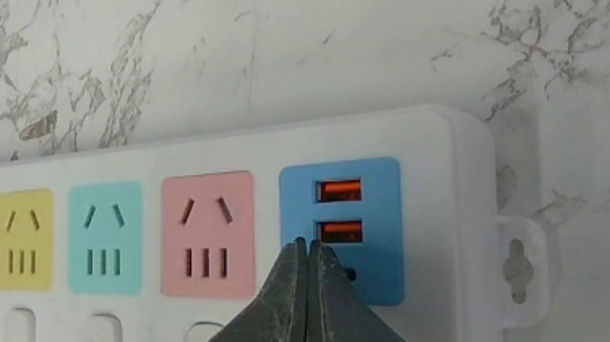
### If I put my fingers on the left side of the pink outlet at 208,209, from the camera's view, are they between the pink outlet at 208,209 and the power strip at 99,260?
yes

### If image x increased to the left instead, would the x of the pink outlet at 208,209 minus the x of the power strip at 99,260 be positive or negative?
negative

